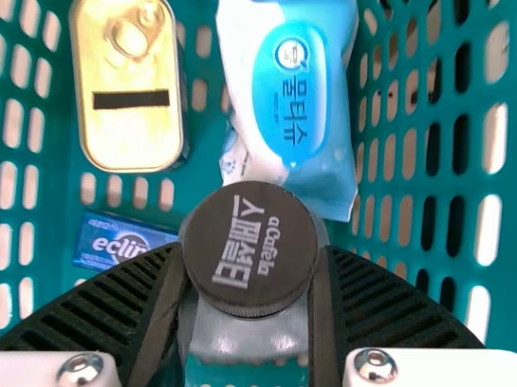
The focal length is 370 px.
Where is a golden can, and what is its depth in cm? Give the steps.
Location: (126, 95)
Endpoints: (76, 89), (184, 80)
Span in the image = √((184 - 76)² + (89 - 80)²) = 108 px
Real span ≈ 5.9 cm
Distance from the camera = focal length · real span / span in the image = 370 · 5.9 / 108 = 20.2 cm
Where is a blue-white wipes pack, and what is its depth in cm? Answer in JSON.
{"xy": [292, 104], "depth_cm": 21.1}
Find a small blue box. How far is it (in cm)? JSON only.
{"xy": [116, 242], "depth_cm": 23.8}
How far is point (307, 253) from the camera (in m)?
0.108
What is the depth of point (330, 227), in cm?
26.8
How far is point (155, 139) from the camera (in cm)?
21.0
